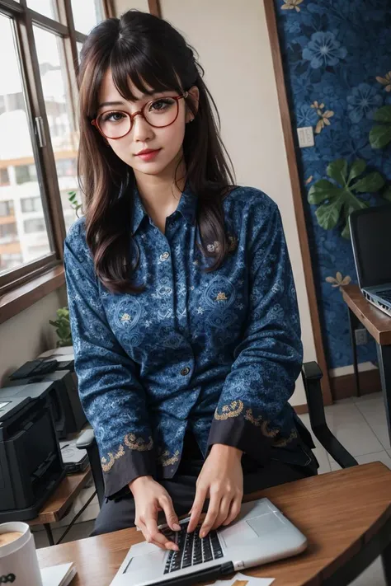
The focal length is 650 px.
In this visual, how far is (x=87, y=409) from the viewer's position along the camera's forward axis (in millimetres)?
1377

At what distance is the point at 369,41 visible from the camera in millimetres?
3393

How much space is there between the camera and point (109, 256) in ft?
4.59

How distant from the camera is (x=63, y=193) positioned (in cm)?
393

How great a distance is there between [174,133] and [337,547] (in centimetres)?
82

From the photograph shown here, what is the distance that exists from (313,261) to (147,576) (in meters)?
2.81

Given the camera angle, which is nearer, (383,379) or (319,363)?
(383,379)

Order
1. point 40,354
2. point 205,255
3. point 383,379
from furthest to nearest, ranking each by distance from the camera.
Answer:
point 40,354 > point 383,379 > point 205,255

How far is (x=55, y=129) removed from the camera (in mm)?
3904

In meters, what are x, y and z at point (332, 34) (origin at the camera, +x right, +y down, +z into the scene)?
(0.71, -1.35, 3.37)

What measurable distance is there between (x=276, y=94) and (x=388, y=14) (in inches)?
27.9

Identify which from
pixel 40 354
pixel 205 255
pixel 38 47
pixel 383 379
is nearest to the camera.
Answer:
pixel 205 255

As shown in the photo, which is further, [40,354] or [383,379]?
[40,354]

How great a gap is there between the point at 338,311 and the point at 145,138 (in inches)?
99.3

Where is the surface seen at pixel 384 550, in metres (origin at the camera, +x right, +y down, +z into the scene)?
(0.31, 0.42, 1.05)

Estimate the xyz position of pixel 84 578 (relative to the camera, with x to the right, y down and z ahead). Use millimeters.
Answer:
(-166, 428, 968)

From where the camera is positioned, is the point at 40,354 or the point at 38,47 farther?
the point at 38,47

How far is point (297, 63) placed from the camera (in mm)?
3414

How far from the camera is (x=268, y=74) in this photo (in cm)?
341

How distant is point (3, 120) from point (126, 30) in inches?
82.1

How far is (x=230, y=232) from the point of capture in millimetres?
1381

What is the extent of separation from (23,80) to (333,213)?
177 centimetres

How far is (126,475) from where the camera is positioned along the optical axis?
1.23 meters
